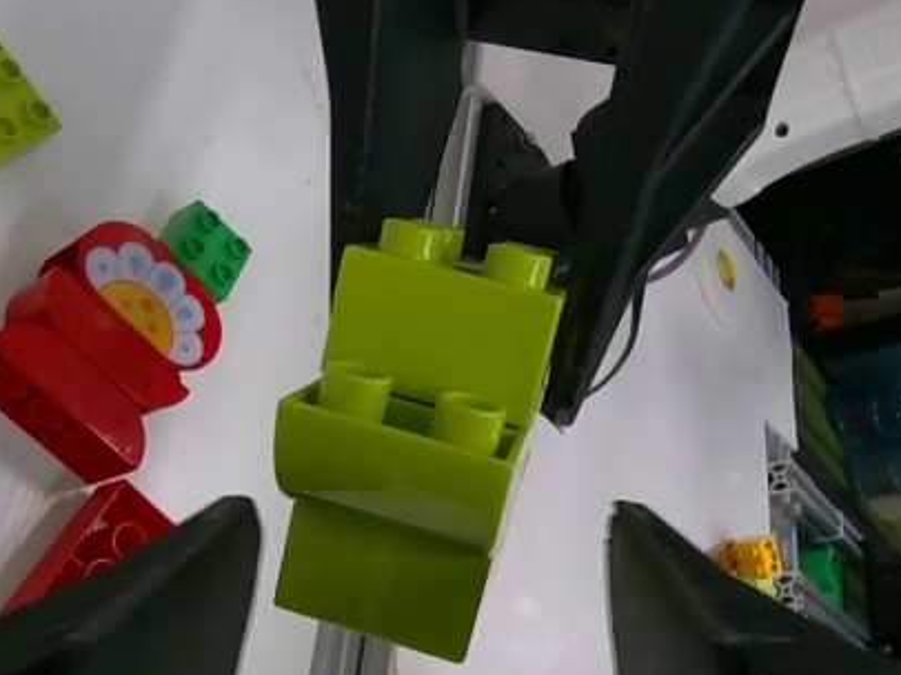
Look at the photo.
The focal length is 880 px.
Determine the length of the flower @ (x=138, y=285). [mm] 47 mm
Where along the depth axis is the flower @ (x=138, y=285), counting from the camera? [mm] 314 mm
